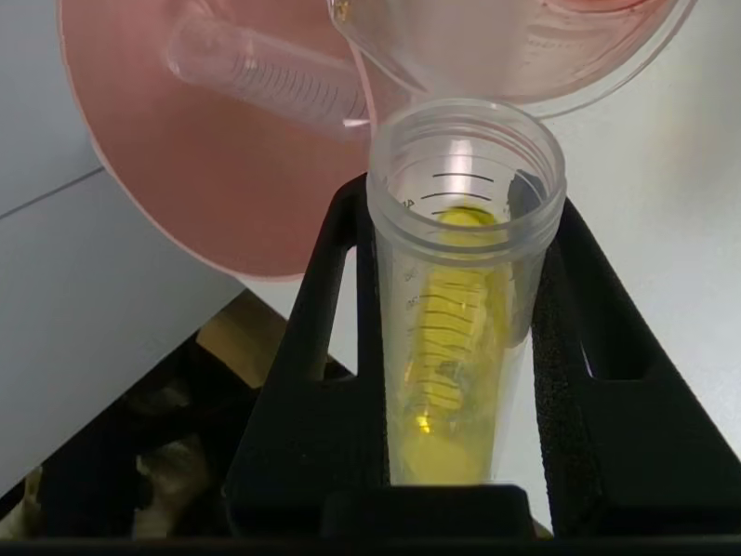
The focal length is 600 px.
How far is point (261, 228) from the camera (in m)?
0.268
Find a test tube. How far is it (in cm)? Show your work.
Position in the image: (298, 83)
Opposite edges: (262, 108), (285, 41)
Size in the image = sqrt((285 - 262)**2 + (108 - 41)**2) = 71 px
Physical size ~ 2.8 cm
Distance from the camera = focal length * physical size / size in the image = 600 * 2.8 / 71 = 23.7 cm
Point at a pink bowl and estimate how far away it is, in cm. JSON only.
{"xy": [229, 173], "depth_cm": 28.5}
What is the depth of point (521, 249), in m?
0.100
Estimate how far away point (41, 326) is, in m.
0.469
